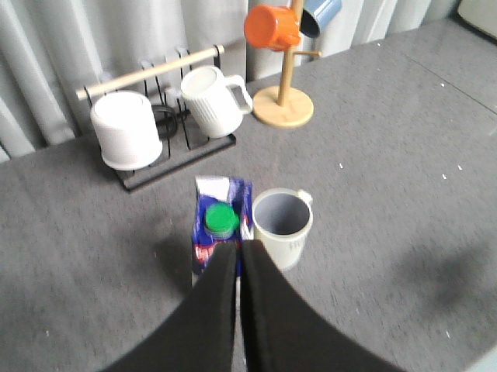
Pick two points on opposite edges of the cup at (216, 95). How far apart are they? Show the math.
Actual size ≈ 12.0 cm
Edge pixels: (202, 67), (234, 130)
Size in the image = √((234 - 202)² + (130 - 67)²) = 71 px
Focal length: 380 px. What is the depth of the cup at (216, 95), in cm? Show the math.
Distance from the camera = focal length · actual size / size in the image = 380 · 12.0 / 71 = 64.2 cm
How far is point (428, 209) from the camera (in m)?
0.630
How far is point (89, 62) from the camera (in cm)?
65.4
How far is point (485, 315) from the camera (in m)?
0.512
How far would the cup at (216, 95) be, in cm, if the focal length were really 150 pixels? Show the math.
Distance from the camera = focal length · actual size / size in the image = 150 · 12.0 / 71 = 25.4 cm
